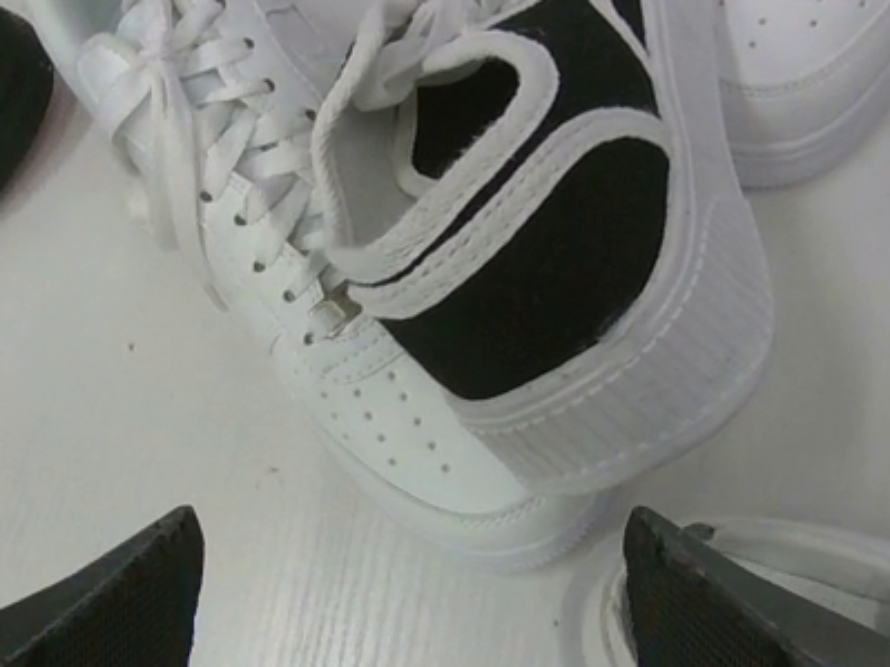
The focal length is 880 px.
### Flicking between left and right images of a stereo camera here, which would appear to jump less: the white sneaker near (x=184, y=50) or the black-and-white sneaker near (x=540, y=213)?
The white sneaker.

### Reading across the image the way English is read, which one comes later, the white sneaker near (x=184, y=50) or the black-and-white sneaker near (x=540, y=213)?
The black-and-white sneaker.

### Considering only the white sneaker near (x=184, y=50) and the black-and-white sneaker near (x=540, y=213), is the white sneaker near (x=184, y=50) in the foreground or the background?
The background.

### When passing the black-and-white sneaker near (x=540, y=213) over to the white sneaker near (x=184, y=50), does the object travel rightward in the photo?
No.

### Reading the picture as a north-up map, is the white sneaker near (x=184, y=50) further south than the black-and-white sneaker near (x=540, y=213)?
No.

